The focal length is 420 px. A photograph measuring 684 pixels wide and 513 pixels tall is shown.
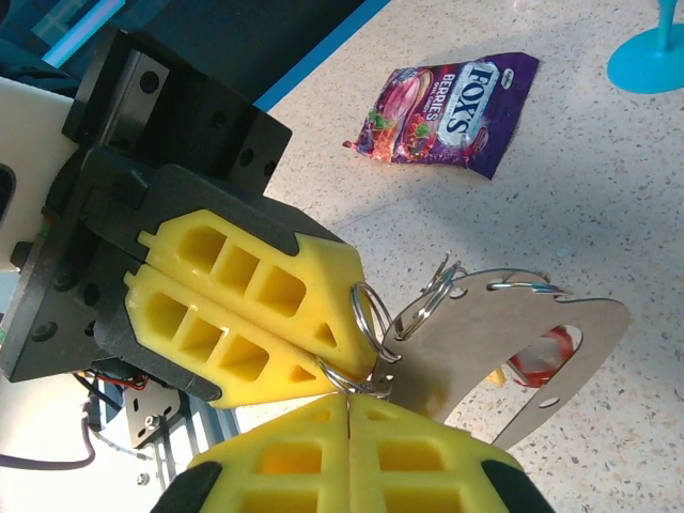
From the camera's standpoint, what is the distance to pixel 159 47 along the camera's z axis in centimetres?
11.5

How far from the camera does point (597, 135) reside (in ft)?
1.084

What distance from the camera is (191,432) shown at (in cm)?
38.7

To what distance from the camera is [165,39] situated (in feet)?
1.855

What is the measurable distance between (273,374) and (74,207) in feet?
0.221

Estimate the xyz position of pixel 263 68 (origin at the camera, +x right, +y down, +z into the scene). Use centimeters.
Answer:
(-12.5, -29.8, 64.7)

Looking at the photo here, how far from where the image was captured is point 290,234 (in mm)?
100

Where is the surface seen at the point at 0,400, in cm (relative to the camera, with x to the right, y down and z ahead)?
(-49.1, 20.0, 59.3)

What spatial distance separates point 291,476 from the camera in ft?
0.197

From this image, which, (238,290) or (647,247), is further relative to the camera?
(647,247)

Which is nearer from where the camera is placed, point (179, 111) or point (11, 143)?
point (11, 143)

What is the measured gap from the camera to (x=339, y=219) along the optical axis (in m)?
0.429

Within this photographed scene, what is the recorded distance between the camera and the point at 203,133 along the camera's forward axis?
5.15 inches

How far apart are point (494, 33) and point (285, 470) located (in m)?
0.505

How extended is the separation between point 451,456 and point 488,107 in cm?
36.8

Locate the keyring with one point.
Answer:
(368, 312)

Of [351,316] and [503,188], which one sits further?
[503,188]

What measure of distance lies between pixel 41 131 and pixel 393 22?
559 millimetres

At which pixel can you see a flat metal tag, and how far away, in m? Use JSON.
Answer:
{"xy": [502, 331], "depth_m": 0.108}
